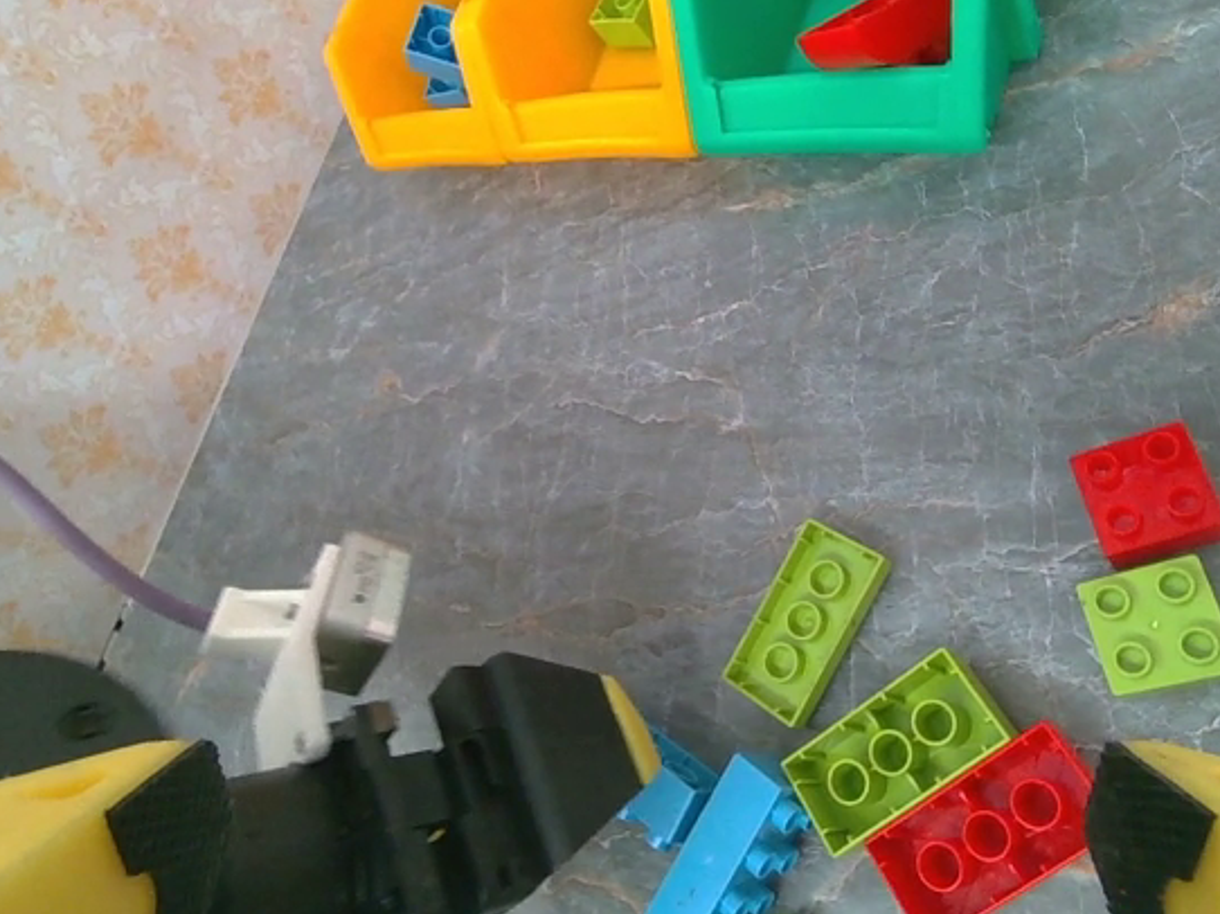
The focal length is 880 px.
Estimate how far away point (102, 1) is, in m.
0.564
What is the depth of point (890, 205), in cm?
34.4
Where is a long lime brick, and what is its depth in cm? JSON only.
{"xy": [809, 620], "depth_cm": 30.2}
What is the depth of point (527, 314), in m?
0.442
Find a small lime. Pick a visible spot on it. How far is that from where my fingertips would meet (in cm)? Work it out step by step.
Where the fingertips would meet: at (656, 782), depth ≈ 9.3 cm
Small lime: at (1162, 624), depth ≈ 23.3 cm
Ahead = object depth - fingertip depth = 23.3 - 9.3 = 14.0 cm
Right of the fingertips ≈ 13.6 cm
Down from the fingertips ≈ 1.1 cm
Straight-line distance = √(ahead² + right² + down²) = √(14.0² + 13.6² + 1.1²) = 19.5 cm
